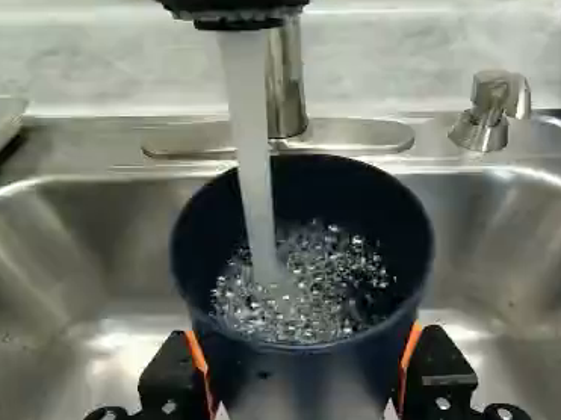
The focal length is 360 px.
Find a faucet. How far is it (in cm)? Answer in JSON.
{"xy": [486, 129], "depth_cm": 33.3}
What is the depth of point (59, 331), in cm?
39.0
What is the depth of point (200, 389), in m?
0.130
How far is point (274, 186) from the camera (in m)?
0.139
